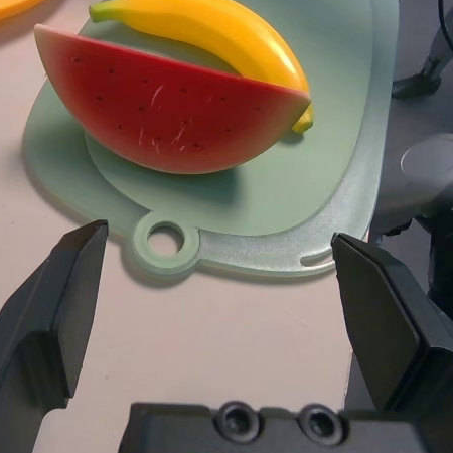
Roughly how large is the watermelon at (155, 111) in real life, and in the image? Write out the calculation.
True size ≈ 10.4 cm
Edge pixels: (54, 86), (274, 142)
Size in pixels = sqrt((274 - 54)^2 + (142 - 86)^2) = 227 px
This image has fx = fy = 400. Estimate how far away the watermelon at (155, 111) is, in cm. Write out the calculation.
Distance from the camera = focal length * true size / size in pixels = 400 * 10.4 / 227 = 18.3 cm
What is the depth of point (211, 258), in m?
0.184
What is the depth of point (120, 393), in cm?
15.8
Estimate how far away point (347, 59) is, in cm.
26.8
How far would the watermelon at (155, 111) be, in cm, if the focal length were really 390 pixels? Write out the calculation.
Distance from the camera = focal length * true size / size in pixels = 390 * 10.4 / 227 = 17.9 cm
